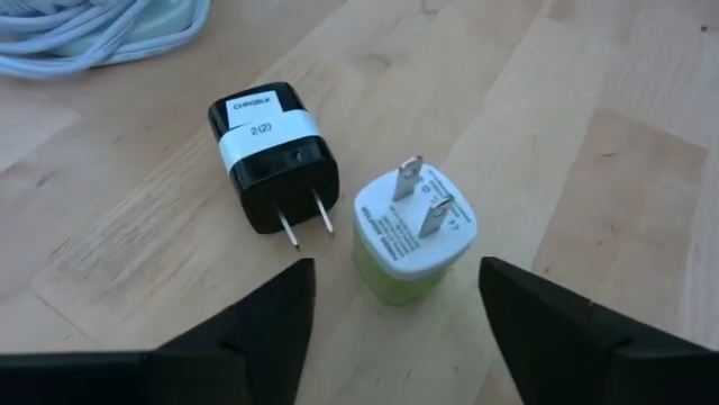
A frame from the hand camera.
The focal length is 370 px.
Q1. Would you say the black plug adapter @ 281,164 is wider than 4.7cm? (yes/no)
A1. No

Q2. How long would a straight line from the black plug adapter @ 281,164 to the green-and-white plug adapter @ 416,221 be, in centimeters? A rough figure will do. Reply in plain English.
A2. The direct distance between the black plug adapter @ 281,164 and the green-and-white plug adapter @ 416,221 works out to 4cm.

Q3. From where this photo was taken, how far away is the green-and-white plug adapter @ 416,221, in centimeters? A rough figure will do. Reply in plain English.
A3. Looking through the camera, the green-and-white plug adapter @ 416,221 is about 10cm away.

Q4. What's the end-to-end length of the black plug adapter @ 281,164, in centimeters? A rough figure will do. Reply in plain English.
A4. The physical length of the black plug adapter @ 281,164 comes to roughly 5cm.

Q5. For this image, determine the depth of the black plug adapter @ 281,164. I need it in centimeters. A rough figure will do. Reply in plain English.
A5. The scene depth at the black plug adapter @ 281,164 is 11cm.

